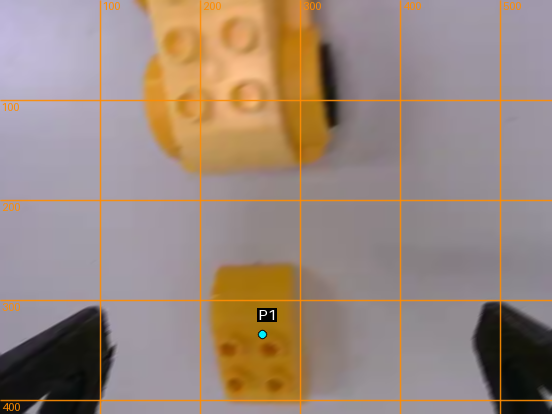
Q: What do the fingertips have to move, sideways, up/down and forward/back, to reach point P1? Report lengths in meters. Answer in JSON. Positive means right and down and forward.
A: {"right_m": -0.012, "down_m": 0.041, "forward_m": 0.036}
